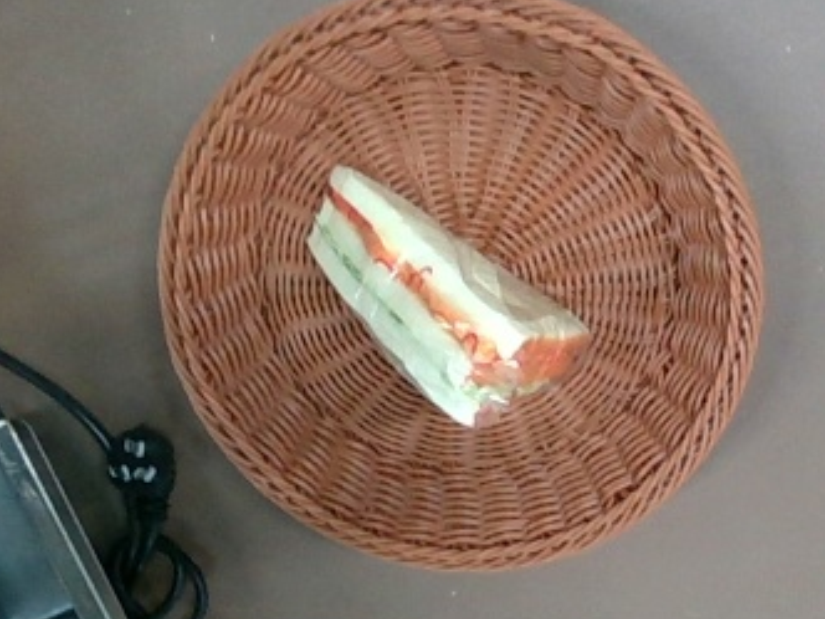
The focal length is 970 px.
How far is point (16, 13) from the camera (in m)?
0.474
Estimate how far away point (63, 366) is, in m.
0.536
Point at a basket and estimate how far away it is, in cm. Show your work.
Location: (257, 418)
Endpoints: (247, 63), (674, 490)
Apparent span = sqrt((674 - 247)^2 + (490 - 63)^2) = 604 px
Physical span: about 28.9 cm
Distance from the camera = focal length * physical span / apparent span = 970 * 28.9 / 604 = 46.4 cm
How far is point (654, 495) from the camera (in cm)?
49.9
